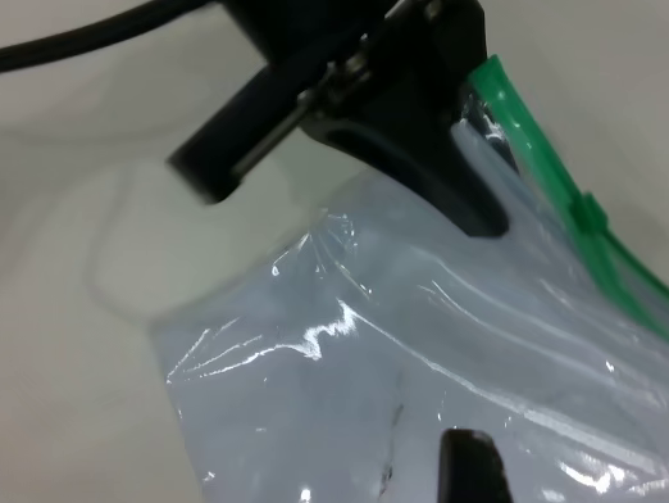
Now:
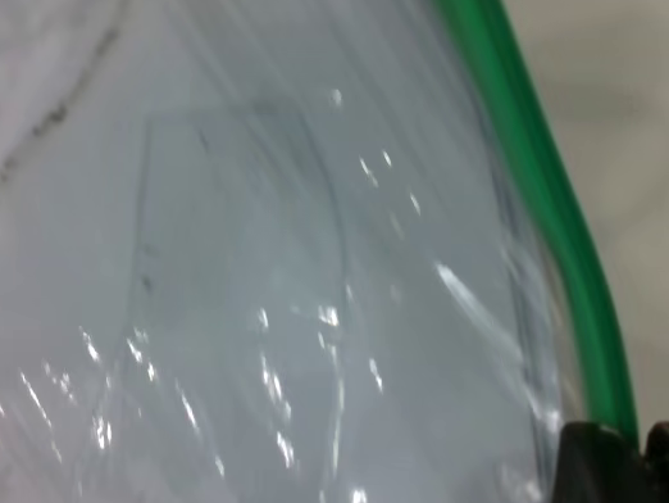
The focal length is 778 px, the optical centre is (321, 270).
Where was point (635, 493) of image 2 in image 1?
on the gripper
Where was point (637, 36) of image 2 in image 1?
out of view
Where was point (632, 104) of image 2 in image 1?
out of view
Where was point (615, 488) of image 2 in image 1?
on the gripper
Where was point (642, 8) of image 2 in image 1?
out of view
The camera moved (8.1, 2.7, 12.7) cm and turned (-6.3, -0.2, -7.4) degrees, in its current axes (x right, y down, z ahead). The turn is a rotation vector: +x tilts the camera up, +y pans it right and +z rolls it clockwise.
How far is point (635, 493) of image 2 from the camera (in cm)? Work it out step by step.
Same point in image 1: it moves with the camera, so can't triangulate
Depth ≈ 10.3 cm
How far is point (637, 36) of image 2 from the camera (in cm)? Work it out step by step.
Same point in image 1: out of view, so can't triangulate
Depth ≈ 20.7 cm
